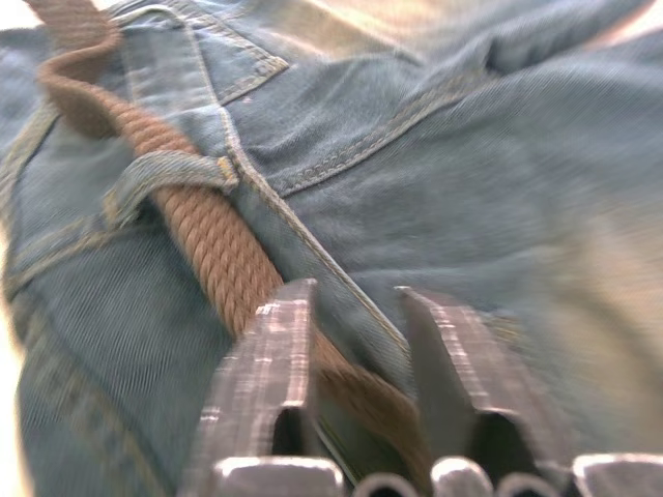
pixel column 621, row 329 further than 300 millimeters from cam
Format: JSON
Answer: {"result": false}
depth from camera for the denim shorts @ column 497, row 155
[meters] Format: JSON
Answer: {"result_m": 0.178}
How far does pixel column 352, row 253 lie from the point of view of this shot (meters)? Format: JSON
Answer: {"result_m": 0.163}
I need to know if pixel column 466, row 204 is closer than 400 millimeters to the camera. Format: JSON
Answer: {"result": true}
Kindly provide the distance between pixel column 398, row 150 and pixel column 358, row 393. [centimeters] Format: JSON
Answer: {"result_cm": 11.4}
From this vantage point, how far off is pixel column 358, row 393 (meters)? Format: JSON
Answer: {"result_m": 0.108}
